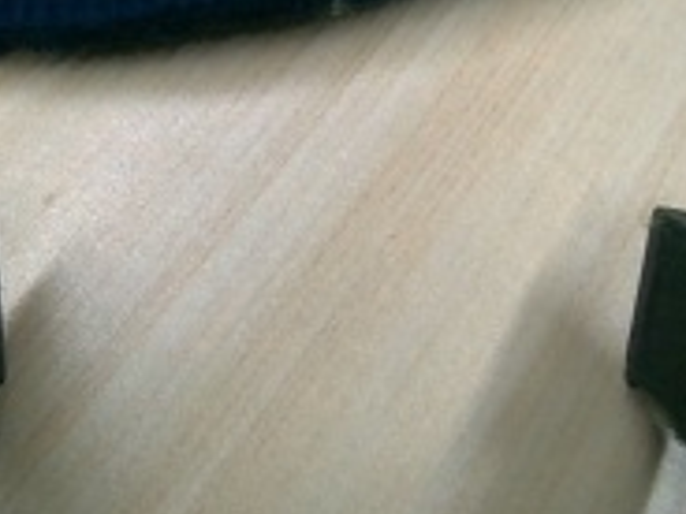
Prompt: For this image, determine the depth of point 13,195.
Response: Roughly 10.8 centimeters from the viewpoint.

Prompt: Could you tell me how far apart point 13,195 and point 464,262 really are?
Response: ~6.3 centimeters

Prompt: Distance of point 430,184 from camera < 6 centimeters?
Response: no

